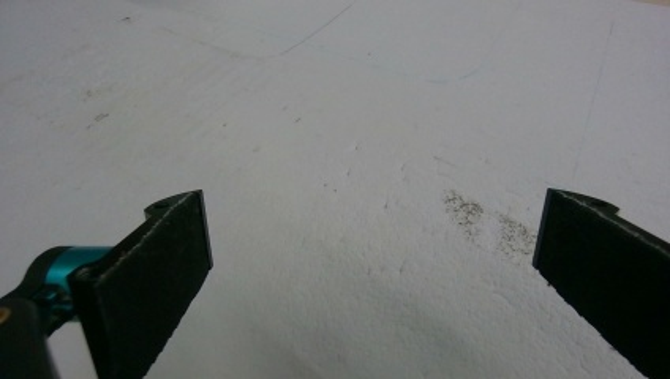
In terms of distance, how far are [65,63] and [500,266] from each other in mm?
327

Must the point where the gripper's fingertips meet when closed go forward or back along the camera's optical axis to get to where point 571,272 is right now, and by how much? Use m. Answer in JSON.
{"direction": "back", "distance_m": 0.031}

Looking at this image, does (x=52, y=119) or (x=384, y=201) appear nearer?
(x=384, y=201)

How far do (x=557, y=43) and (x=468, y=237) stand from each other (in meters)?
0.197

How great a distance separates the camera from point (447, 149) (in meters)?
0.190

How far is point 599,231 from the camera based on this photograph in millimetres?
73

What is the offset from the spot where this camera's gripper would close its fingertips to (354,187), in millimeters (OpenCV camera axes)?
(1, -7, 62)

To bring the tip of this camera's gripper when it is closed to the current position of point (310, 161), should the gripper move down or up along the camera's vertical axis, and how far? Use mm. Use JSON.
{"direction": "up", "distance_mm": 21}

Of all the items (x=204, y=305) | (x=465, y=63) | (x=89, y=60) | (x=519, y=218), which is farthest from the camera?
(x=89, y=60)

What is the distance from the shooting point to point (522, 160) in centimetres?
18.2

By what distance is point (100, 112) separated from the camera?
221 mm

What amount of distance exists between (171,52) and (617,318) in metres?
0.300

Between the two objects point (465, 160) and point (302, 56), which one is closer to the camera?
point (465, 160)

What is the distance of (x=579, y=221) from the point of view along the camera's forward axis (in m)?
0.079

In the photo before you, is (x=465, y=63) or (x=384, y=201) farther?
(x=465, y=63)

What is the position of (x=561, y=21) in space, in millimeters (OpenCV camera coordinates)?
(184, -136, 276)

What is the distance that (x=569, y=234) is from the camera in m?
0.082

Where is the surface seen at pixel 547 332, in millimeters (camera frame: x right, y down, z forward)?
(80, 54, 127)

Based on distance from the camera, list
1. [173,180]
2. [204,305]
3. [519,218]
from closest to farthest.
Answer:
[204,305]
[519,218]
[173,180]

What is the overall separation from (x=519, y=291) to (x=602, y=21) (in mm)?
263

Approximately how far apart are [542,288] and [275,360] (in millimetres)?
109

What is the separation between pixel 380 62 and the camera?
247 millimetres

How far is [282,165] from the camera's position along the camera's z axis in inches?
7.32

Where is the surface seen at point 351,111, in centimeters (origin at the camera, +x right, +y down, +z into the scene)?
(1.0, -4.8, 21.3)

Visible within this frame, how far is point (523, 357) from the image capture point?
122 mm

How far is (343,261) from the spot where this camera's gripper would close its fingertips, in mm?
44

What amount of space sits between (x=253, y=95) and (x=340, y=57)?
7.2 cm
